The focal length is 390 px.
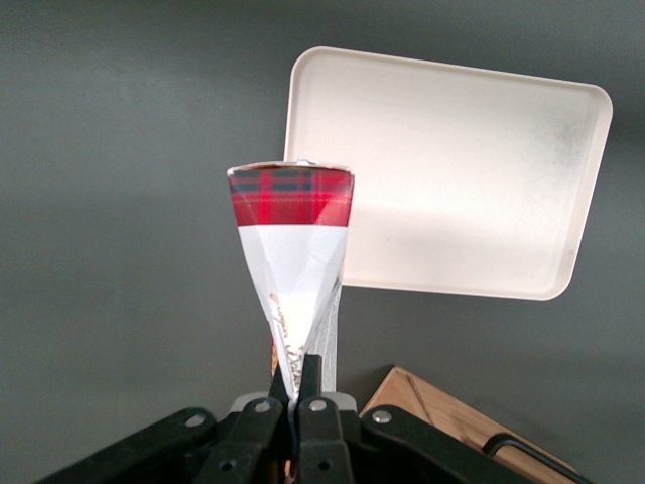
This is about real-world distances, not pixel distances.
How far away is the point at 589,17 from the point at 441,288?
0.347m

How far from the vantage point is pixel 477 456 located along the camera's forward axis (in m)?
0.093

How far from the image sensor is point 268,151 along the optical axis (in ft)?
1.457

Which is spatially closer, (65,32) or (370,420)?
(370,420)

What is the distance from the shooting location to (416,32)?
42.6 centimetres

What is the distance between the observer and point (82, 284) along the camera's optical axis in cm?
46.4

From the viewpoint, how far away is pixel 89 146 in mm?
430

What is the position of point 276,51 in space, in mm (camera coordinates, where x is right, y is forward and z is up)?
(-53, 421, 211)

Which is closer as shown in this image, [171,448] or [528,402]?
[171,448]

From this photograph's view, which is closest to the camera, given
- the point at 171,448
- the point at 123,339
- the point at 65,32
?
the point at 171,448

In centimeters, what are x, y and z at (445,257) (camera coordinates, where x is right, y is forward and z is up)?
(15.0, 48.8, -1.3)

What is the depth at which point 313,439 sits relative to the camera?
95 millimetres

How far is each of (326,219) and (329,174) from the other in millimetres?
17

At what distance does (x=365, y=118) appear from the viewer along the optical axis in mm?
443

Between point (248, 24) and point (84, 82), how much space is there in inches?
7.32

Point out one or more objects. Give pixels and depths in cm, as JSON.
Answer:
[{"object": "thin red cookie box", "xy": [291, 273], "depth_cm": 14.1}]

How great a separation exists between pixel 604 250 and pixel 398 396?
0.325m

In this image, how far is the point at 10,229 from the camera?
444mm
